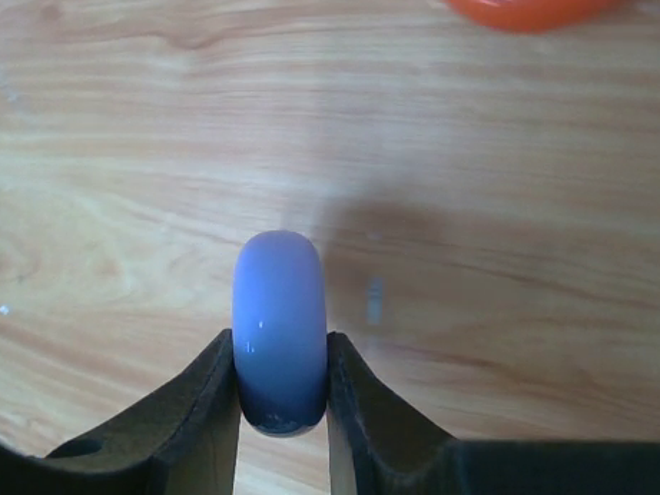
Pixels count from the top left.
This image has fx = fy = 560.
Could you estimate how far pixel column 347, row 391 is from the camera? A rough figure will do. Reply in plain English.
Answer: From where the picture was taken, pixel column 347, row 391 is about 10 cm away.
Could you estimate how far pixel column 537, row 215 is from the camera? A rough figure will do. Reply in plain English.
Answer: From where the picture was taken, pixel column 537, row 215 is about 13 cm away.
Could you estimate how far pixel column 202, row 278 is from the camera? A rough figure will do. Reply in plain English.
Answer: From where the picture was taken, pixel column 202, row 278 is about 19 cm away.
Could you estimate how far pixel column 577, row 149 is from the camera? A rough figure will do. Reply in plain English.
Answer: From where the picture was taken, pixel column 577, row 149 is about 12 cm away.
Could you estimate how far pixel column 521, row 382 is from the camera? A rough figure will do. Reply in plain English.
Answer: From where the picture was taken, pixel column 521, row 382 is about 14 cm away.
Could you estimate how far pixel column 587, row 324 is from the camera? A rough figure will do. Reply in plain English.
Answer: From where the picture was taken, pixel column 587, row 324 is about 13 cm away.
